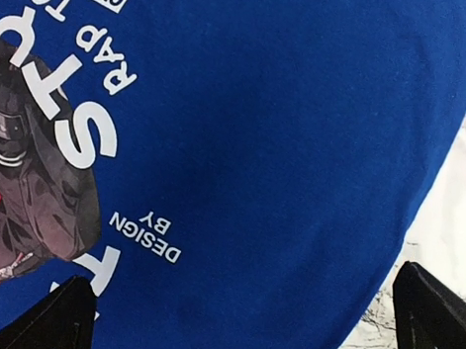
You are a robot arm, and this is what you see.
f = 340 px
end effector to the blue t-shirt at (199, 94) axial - 83 mm
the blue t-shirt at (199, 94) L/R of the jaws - left
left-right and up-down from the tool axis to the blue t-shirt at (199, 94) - 17 mm left, then 34 mm up
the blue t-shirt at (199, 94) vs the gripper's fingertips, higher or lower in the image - higher
